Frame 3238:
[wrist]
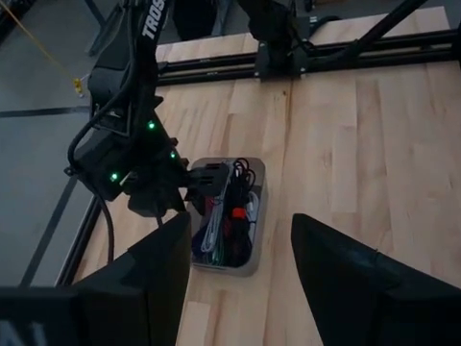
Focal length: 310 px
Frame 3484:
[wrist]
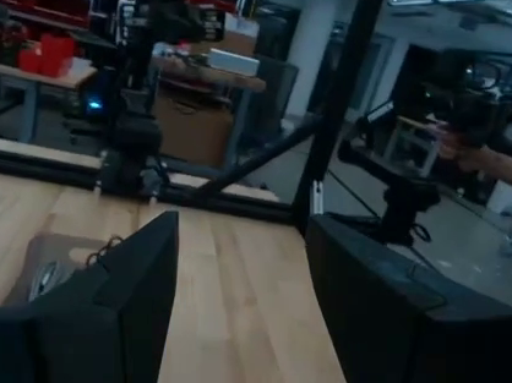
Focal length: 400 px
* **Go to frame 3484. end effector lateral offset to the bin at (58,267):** left by 18 cm
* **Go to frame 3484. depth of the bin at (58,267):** 43 cm
